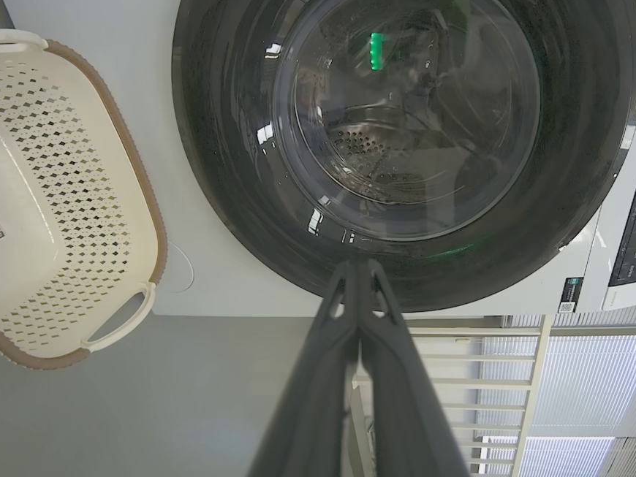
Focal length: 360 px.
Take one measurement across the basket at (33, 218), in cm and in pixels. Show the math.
Real size ≈ 28.3 cm
Endpoints: (33, 33), (33, 367)
Size in the image = 367 - 33 = 334 px
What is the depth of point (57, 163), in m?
0.410
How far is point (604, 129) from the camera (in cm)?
32.9
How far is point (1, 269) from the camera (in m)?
0.374
